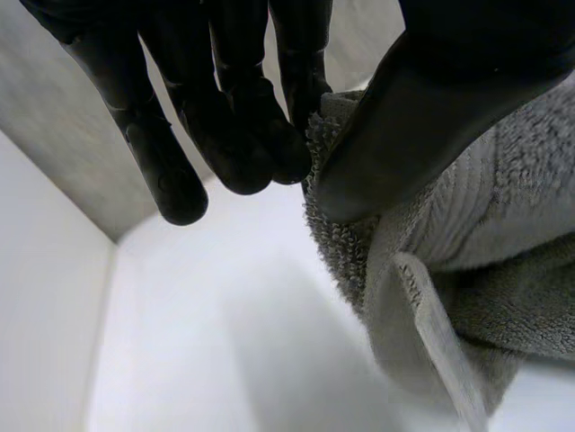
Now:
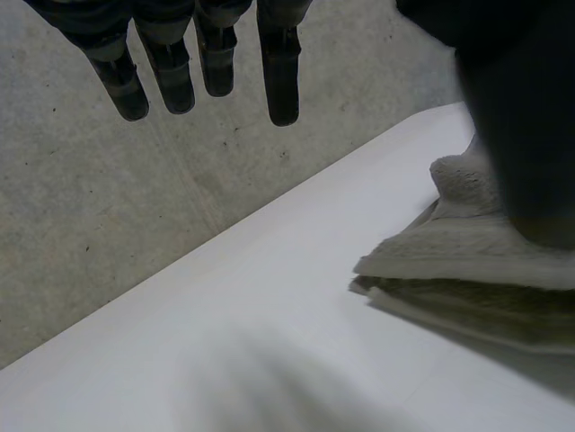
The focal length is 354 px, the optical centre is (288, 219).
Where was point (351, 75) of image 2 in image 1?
out of view
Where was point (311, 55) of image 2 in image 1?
out of view
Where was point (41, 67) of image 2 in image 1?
out of view
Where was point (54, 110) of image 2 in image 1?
out of view
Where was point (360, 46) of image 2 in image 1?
out of view
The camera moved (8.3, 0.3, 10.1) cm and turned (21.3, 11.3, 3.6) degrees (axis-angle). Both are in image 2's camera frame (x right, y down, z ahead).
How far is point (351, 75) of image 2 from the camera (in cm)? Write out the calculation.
In image 1: out of view, so can't triangulate
Estimated depth ≈ 85.1 cm
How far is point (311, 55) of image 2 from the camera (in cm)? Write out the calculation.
In image 1: out of view, so can't triangulate
Estimated depth ≈ 78.8 cm
